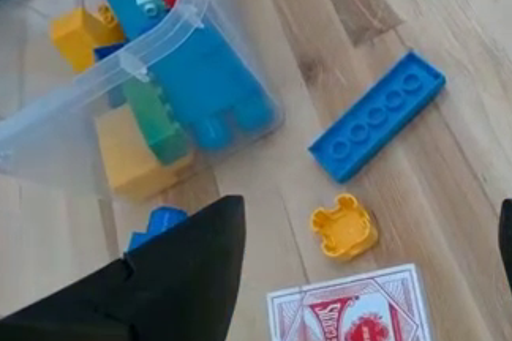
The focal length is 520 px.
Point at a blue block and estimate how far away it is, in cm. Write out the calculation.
Location: (345, 149)
Opposite edges: (324, 167), (430, 65)
Size in the image = sqrt((430 - 324)**2 + (167 - 65)**2) = 147 px
Real size ~ 9.7 cm
Depth = focal length * real size / size in the image = 520 * 9.7 / 147 = 34.3 cm
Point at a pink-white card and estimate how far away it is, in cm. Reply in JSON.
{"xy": [348, 324], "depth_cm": 28.5}
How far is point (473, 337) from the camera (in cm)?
27.8
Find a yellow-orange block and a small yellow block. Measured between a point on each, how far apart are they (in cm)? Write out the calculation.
Yellow-orange block: pixel (81, 33), depth ~ 39.5 cm
Small yellow block: pixel (345, 228), depth ~ 31.7 cm
Offset in the image plane ~ 24.2 cm
Depth offset = 39.5 - 31.7 = 7.8 cm
Distance = sqrt(offset in the image plane**2 + depth offset**2) = sqrt(24.2**2 + 7.8**2) = 25.4 cm
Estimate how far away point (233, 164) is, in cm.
37.5
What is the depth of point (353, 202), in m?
0.315
